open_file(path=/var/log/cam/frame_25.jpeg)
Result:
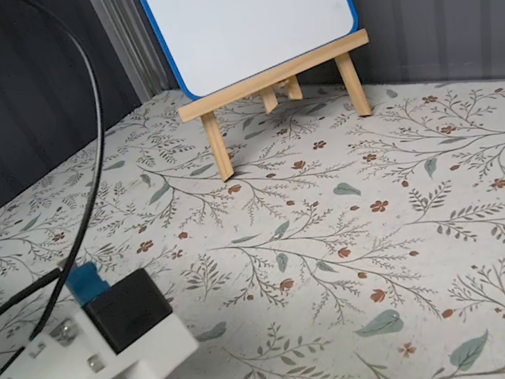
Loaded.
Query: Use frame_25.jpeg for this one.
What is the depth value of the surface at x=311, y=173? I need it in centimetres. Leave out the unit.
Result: 49.6
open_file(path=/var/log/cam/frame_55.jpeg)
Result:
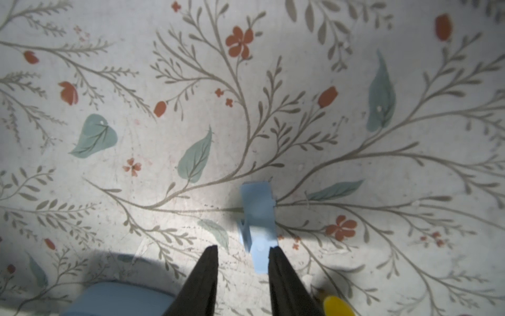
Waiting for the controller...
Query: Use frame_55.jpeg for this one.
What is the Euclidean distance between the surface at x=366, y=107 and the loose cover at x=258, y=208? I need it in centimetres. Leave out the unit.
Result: 7.5
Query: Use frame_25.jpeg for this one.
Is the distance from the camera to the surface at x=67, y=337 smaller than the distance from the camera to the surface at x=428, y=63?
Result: yes
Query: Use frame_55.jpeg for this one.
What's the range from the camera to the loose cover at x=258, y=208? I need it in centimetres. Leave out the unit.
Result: 10.6
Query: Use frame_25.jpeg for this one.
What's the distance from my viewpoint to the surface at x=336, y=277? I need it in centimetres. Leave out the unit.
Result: 35.7
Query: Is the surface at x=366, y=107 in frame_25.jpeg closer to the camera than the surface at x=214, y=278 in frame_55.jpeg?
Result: no
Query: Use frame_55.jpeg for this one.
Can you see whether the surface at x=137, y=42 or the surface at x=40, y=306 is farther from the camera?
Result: surface at x=40, y=306
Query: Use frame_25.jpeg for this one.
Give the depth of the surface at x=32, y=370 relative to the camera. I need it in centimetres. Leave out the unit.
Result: 20.3
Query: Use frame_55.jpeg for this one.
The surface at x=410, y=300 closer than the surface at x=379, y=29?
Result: no
